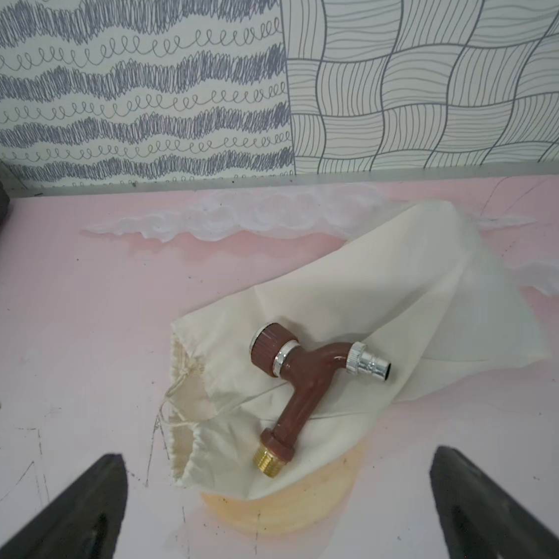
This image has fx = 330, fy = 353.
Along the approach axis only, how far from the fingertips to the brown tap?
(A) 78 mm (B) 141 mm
(B)

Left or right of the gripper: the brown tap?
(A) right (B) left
(A)

